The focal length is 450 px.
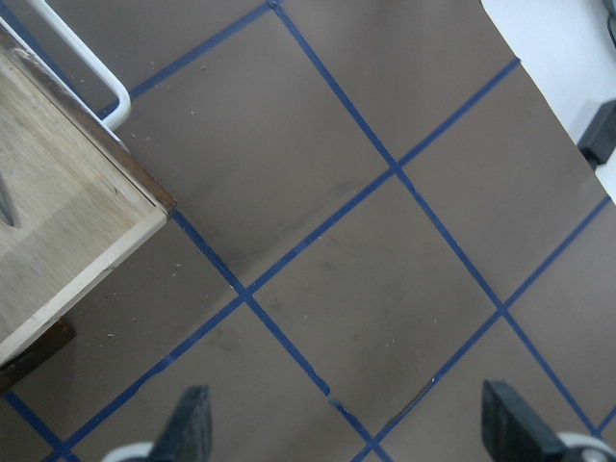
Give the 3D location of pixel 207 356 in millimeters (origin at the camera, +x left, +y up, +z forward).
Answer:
(111, -135, 486)

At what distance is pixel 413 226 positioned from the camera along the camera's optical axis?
55.0cm

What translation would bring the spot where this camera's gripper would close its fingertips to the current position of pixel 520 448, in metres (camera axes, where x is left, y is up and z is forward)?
(-0.044, 0.000, -0.042)

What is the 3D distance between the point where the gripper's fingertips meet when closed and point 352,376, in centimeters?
38.6

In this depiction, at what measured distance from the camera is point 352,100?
53.4cm

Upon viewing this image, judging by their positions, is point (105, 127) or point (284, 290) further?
point (284, 290)

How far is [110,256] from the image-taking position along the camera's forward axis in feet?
1.00

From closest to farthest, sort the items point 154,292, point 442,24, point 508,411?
point 508,411
point 154,292
point 442,24

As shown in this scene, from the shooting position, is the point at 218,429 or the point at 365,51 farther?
the point at 365,51

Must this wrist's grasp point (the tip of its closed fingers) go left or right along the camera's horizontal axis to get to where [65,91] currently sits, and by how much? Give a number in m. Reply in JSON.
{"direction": "left", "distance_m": 0.170}

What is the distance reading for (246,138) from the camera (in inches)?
19.74

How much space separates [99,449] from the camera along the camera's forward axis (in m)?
0.46

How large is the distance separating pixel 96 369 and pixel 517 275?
0.51m

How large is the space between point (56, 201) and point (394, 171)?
364mm

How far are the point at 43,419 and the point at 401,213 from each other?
44.5 cm

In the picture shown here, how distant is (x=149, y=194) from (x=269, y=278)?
0.731 feet

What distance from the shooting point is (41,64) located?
0.29 metres

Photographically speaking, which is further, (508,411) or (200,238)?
(200,238)

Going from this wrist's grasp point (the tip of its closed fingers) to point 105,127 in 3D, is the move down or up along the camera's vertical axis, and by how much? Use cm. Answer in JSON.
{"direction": "up", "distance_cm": 12.9}

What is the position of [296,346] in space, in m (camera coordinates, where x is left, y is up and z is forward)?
(0.014, -0.130, 0.511)

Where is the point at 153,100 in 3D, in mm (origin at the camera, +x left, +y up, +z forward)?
(166, 141, 477)

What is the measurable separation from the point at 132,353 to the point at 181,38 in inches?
13.46

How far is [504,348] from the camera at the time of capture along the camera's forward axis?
580 millimetres

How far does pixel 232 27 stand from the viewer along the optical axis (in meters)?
0.50

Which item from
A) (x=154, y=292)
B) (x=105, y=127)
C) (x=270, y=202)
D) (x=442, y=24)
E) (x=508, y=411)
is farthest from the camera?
(x=442, y=24)

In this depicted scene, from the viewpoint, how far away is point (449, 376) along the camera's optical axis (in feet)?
1.83

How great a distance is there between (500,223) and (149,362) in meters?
0.46
